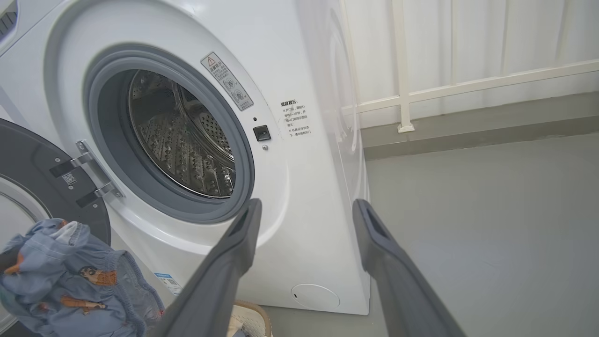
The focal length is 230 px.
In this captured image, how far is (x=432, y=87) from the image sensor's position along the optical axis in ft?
3.169

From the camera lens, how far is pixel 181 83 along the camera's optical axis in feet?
1.033

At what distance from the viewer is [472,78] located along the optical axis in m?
0.915

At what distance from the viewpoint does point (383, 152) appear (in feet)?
3.357

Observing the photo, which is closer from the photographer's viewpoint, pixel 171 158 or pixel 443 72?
pixel 171 158

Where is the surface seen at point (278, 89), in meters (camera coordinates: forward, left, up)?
(0.273, 0.024, 0.094)

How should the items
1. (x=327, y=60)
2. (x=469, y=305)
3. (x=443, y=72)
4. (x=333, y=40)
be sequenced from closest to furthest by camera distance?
1. (x=327, y=60)
2. (x=333, y=40)
3. (x=469, y=305)
4. (x=443, y=72)

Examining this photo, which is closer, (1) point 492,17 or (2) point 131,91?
(2) point 131,91

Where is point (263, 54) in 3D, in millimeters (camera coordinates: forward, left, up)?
(256, 40, 128)

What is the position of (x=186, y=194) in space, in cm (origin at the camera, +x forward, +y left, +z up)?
(53.5, 26.6, -6.3)

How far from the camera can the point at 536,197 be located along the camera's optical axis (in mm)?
625

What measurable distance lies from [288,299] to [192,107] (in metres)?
0.606

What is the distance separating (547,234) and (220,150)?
911 mm

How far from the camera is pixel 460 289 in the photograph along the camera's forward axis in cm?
48.7

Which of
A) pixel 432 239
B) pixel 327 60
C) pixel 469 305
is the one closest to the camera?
pixel 327 60

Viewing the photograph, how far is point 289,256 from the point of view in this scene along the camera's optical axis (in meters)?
0.424

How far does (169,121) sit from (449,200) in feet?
2.985

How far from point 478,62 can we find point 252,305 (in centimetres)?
114.9

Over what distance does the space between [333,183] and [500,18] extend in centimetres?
101.2

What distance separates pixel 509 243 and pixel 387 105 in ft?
2.178

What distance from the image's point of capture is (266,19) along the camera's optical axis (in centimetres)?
23.7

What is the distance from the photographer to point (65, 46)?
1.084 feet
